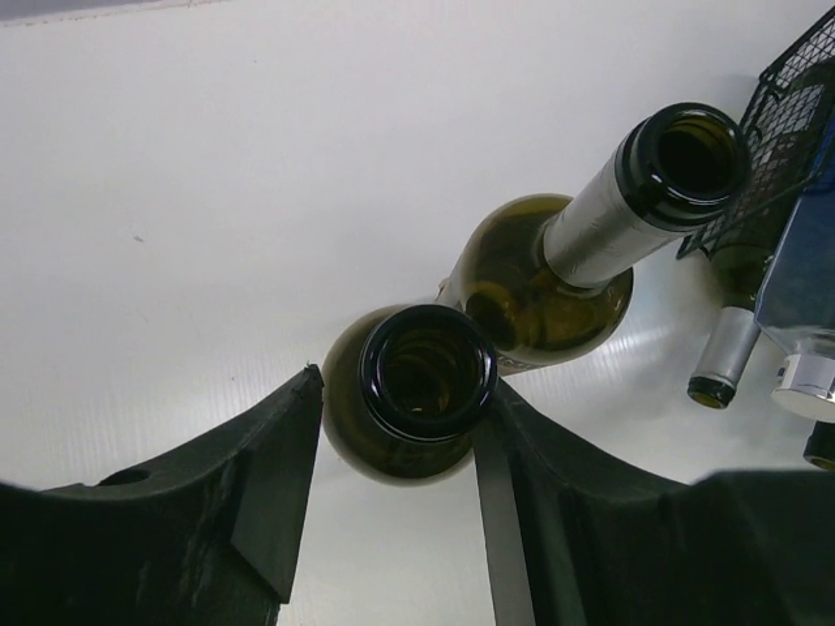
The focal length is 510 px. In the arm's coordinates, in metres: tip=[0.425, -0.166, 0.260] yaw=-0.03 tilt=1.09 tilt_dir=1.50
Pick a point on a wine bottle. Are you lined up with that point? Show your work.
Wine bottle: at (792, 123)
Spot straight below the gripper: (399, 383)
Gap right in the image ≈ 0.284 m
Gap up in the image ≈ 0.200 m
Image right, in the arm's axes = (cos(yaw), sin(yaw)) = (cos(-0.03), sin(-0.03)) = (1.000, -0.030)
Image up, in the arm's axes = (-sin(yaw), cos(yaw)) = (0.030, 1.000)
Move = gap right · image right + gap up · image up = 0.284 · (1.000, -0.030) + 0.200 · (0.030, 1.000) = (0.290, 0.191) m
Goal = tip + move = (0.425, -0.166) + (0.290, 0.191) = (0.715, 0.025) m
Distance to move = √(0.290² + 0.191²) = 0.347 m
Lined up (within 0.02 m)? 0.347 ≥ 0.02, so no
